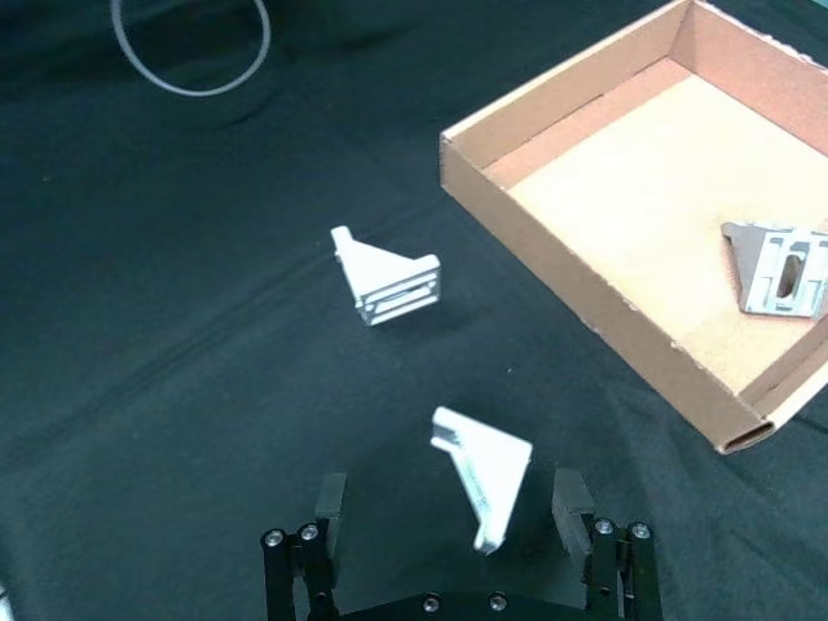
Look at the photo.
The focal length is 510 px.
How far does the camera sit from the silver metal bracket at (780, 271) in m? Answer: 0.243 meters.
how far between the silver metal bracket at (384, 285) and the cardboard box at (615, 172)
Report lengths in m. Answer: It comes to 0.166 meters.
